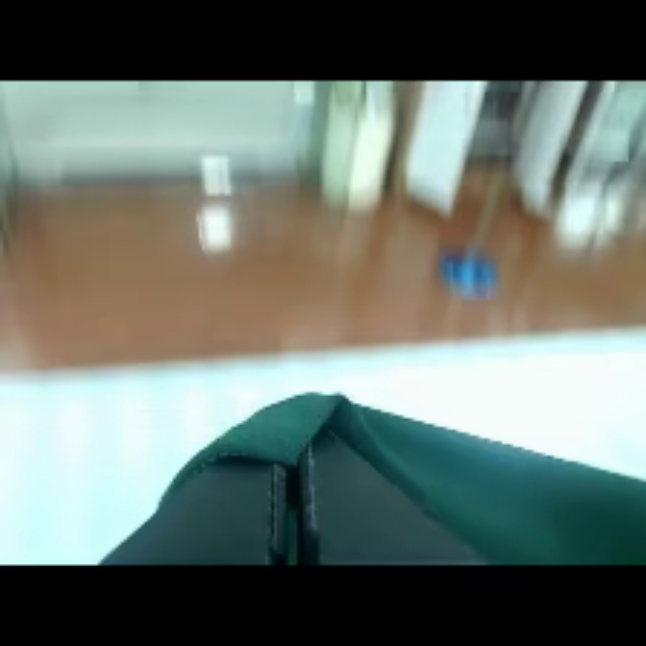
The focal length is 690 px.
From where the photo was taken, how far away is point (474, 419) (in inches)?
37.03

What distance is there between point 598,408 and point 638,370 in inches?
4.99

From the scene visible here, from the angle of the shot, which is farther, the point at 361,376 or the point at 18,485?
the point at 361,376

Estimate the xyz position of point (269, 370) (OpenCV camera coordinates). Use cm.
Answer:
(-4.4, 5.1, 97.3)

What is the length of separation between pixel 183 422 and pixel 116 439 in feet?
0.28

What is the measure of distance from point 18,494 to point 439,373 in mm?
580

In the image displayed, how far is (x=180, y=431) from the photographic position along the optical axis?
0.87 metres

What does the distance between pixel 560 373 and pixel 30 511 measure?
750mm

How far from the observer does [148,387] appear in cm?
92.4

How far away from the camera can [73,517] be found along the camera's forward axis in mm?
766

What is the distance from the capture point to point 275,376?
96.5cm

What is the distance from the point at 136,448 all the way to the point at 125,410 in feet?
0.21

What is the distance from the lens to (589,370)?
1.04m

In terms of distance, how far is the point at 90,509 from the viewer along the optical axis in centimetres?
77.6

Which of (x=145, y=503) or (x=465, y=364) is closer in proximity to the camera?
(x=145, y=503)

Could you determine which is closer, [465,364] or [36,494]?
[36,494]

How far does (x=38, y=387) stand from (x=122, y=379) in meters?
0.11

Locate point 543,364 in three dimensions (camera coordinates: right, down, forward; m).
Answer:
(0.366, 0.046, 1.044)

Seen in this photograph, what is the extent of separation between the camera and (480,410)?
3.132 ft

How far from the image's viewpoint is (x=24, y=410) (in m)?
0.87

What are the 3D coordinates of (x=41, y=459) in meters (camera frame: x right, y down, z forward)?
(-0.306, 0.149, 0.818)
